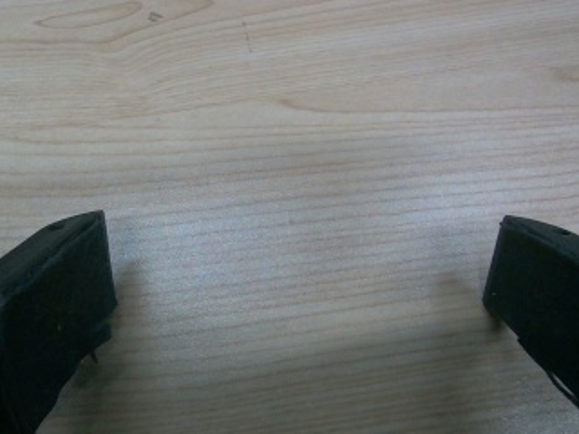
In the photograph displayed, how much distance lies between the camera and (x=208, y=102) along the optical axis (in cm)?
14.1

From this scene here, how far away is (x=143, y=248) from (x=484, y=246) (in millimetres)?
109

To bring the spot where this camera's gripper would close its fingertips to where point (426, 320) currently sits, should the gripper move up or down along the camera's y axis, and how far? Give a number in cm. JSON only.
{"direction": "down", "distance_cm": 2.4}

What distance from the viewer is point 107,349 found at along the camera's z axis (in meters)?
0.112

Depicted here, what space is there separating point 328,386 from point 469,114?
0.350 feet

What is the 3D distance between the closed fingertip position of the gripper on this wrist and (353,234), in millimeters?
24

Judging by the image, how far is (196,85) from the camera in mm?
144

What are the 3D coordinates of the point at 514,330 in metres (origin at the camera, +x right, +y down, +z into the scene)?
(0.050, 0.025, 0.091)

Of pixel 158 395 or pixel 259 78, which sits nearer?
pixel 158 395

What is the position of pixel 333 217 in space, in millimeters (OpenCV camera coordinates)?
(14, 0, 130)

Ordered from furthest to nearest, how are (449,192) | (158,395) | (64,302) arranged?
(449,192) > (158,395) > (64,302)

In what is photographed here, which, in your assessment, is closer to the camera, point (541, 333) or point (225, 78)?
point (541, 333)

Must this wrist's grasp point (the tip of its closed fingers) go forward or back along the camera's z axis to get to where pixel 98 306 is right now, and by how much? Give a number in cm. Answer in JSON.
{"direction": "back", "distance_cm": 3.0}

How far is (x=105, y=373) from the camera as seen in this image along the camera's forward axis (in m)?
0.110

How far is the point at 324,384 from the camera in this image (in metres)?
0.114

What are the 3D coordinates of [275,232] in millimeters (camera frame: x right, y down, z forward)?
(-5, 5, 127)

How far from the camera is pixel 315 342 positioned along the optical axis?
0.117 meters

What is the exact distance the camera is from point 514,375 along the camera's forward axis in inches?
4.64

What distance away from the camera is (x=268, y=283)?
12.2 centimetres

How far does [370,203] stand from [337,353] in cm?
4.9

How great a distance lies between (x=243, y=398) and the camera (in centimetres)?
11.1

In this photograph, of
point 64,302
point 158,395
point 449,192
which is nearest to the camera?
point 64,302

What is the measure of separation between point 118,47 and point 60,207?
0.067 meters

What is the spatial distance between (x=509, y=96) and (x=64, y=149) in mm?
162

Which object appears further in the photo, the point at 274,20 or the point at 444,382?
the point at 274,20

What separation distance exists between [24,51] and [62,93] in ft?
0.089

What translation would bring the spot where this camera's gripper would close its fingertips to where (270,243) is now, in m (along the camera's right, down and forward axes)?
(-0.008, 0.001, 0.012)
